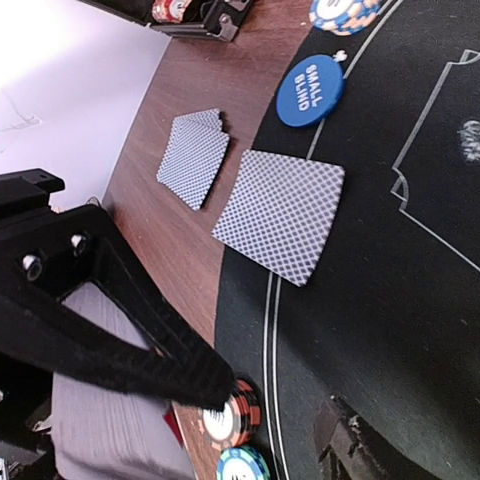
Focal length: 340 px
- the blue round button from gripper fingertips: 17.1 centimetres
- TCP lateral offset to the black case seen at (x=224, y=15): 0.6 centimetres right
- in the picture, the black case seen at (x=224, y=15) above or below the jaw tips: above
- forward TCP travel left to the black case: 25.0 centimetres
